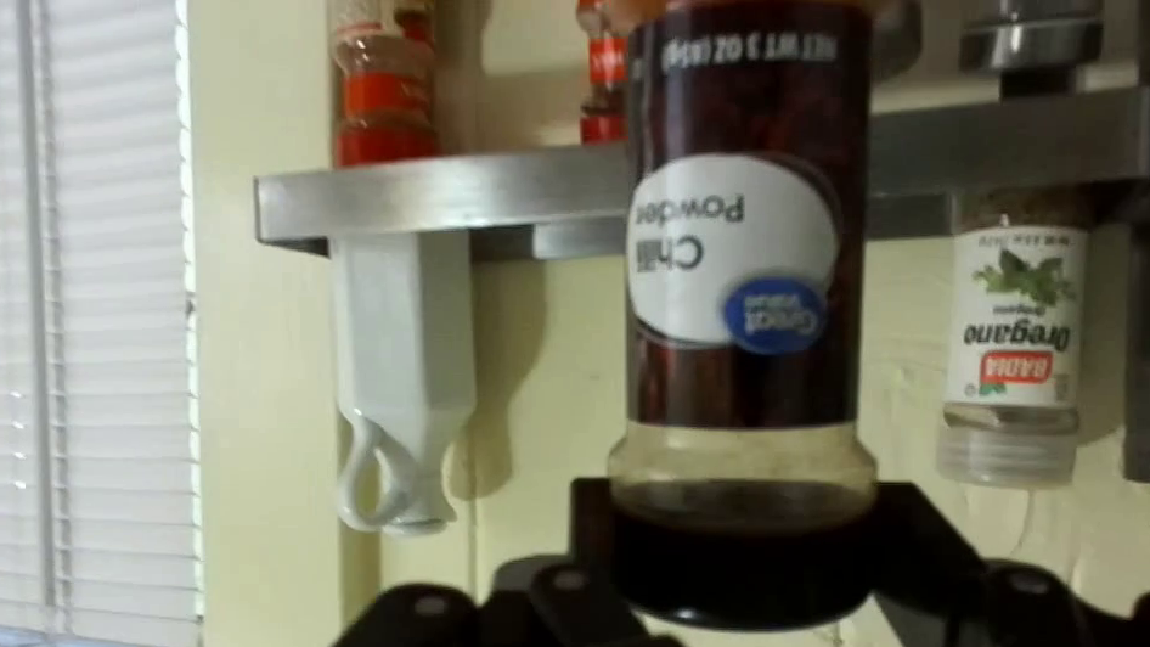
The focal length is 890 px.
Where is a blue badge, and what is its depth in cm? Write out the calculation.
Location: (772, 311)
Edge pixels: (723, 316), (826, 316)
Span in pixels = 826 - 723 = 103 px
Real span ≈ 1.6 cm
Depth = focal length * real span / span in pixels = 890 * 1.6 / 103 = 13.8 cm
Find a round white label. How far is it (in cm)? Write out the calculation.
Location: (734, 235)
Edge pixels: (627, 239), (834, 265)
Span in pixels = sqrt((834 - 627)^2 + (265 - 239)^2) = 209 px
Real span ≈ 3.4 cm
Depth = focal length * real span / span in pixels = 890 * 3.4 / 209 = 14.5 cm
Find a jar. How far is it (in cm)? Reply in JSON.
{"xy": [1021, 245], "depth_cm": 28.8}
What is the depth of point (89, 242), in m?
0.607
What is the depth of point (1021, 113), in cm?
25.4
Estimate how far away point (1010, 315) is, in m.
0.291
